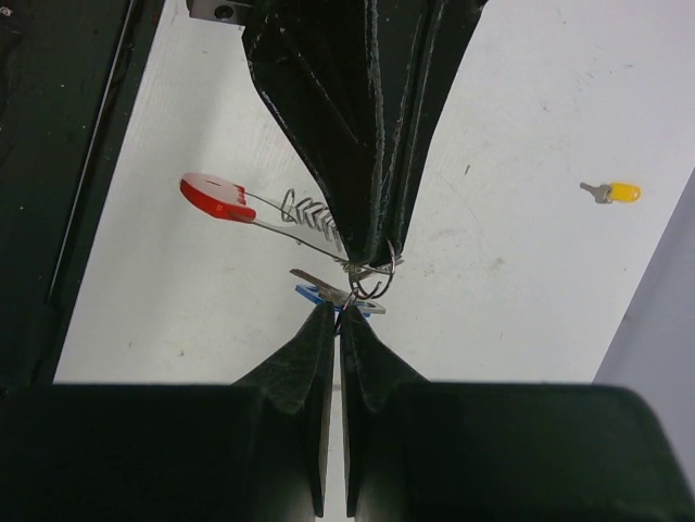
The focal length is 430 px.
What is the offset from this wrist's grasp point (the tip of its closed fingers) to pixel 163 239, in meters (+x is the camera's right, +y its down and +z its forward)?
(-0.174, -0.038, 0.265)

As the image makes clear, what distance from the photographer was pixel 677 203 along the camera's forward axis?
24.56 inches

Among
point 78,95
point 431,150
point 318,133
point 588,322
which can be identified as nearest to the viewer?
point 318,133

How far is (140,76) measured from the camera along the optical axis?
377mm

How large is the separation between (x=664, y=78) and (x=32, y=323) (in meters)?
0.788

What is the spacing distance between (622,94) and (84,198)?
63.2 cm

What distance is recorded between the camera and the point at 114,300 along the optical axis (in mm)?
414

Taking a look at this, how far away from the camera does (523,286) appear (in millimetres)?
567

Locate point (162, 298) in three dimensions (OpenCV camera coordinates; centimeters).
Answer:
(-18.3, 3.9, 42.7)

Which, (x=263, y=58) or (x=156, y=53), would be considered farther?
(x=156, y=53)

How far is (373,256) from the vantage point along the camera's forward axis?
13.6 cm

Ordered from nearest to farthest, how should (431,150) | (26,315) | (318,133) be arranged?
(318,133)
(26,315)
(431,150)

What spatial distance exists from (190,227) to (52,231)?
11.9 cm

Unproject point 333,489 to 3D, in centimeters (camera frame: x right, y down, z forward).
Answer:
(-1.5, 29.9, 55.2)

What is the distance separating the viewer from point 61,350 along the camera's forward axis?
1.356ft

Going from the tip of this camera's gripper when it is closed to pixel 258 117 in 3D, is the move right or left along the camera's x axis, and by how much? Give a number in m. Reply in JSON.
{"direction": "left", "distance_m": 0.081}

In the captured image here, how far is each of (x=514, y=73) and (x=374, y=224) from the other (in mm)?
450

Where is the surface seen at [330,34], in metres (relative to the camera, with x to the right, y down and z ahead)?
(-0.004, -0.066, 0.125)

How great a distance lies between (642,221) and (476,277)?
278mm

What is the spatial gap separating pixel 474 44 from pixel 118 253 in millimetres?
428

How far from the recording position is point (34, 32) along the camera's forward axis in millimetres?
343

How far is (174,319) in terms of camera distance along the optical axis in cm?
43.6

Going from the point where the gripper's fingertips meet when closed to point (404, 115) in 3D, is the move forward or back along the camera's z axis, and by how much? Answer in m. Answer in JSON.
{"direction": "back", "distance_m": 0.031}

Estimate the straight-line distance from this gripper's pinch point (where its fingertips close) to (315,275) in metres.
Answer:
0.324

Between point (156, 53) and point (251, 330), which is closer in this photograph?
point (156, 53)

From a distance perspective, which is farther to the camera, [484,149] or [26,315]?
[484,149]

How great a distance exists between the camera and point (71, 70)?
0.358m
